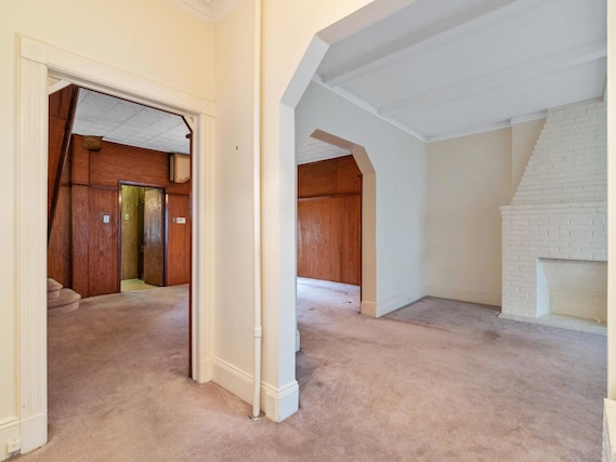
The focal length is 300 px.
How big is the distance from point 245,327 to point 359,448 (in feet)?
3.35

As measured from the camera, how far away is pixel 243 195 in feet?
7.09

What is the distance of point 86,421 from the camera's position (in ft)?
6.39

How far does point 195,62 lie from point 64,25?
814mm

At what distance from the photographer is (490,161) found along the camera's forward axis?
16.0 ft

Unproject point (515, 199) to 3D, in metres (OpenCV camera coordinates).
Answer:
(3.00, -0.45, 4.36)

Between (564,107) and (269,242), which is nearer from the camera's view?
(269,242)

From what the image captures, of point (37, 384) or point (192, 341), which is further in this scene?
point (192, 341)

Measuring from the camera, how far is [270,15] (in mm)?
2033

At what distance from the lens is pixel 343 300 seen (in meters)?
5.45

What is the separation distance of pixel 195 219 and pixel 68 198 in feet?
14.8

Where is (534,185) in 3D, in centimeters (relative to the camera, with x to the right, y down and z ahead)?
(318, -64, 423)

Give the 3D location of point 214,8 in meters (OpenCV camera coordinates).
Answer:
(-0.73, -1.74, 2.38)

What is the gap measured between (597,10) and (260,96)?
8.47ft

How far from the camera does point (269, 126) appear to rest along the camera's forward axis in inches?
79.7

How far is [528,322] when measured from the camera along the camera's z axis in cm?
400

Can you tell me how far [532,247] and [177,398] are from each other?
455cm

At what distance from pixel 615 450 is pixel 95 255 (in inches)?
270

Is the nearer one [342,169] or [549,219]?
[549,219]

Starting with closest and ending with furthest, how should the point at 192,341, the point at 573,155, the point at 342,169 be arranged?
the point at 192,341
the point at 573,155
the point at 342,169

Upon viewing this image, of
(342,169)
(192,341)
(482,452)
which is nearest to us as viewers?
(482,452)

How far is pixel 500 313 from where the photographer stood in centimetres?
431

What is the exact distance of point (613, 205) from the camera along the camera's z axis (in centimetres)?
90
